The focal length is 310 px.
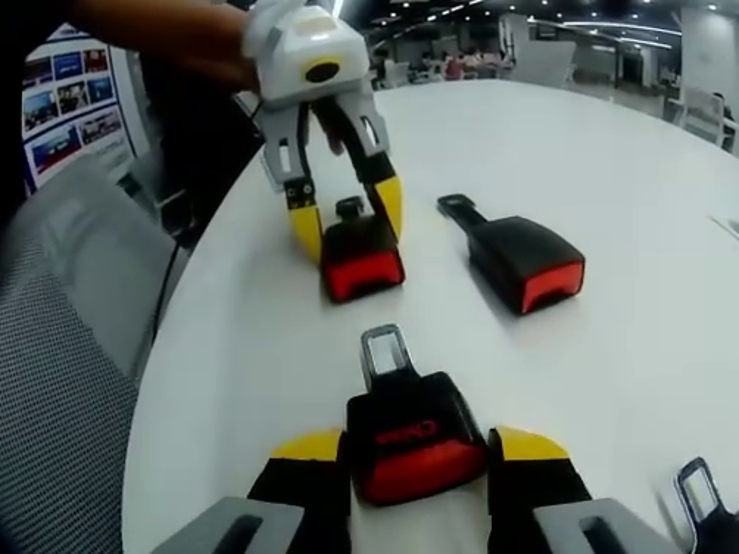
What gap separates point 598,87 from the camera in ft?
10.909

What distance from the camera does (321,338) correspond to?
184 mm

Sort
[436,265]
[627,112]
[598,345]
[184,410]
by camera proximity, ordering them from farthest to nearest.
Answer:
[627,112]
[436,265]
[184,410]
[598,345]

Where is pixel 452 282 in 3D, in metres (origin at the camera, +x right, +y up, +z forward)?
(0.054, -0.003, 0.197)

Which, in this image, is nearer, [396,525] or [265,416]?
[396,525]

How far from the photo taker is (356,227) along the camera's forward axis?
0.226m

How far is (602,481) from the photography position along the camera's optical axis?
0.261 ft

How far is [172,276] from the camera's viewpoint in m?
0.298

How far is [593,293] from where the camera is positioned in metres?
0.159

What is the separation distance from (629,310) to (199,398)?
27.5 centimetres

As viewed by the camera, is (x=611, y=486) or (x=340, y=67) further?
(x=340, y=67)

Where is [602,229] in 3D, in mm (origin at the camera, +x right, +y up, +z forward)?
(194, 45, 207)

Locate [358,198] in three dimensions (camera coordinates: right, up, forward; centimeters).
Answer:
(-1.3, 8.2, 31.9)

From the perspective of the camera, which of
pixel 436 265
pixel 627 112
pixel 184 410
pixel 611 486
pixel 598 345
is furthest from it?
pixel 627 112

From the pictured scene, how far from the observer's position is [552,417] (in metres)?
0.111

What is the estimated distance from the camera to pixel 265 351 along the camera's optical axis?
18.5 cm

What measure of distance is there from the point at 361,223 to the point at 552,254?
136mm

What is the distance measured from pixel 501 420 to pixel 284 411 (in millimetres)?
107

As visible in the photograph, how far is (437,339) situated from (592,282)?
11.4cm

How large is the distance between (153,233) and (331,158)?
308 mm

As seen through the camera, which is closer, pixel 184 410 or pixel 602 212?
pixel 184 410

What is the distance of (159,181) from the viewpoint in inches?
61.94

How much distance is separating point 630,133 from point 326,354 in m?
0.733
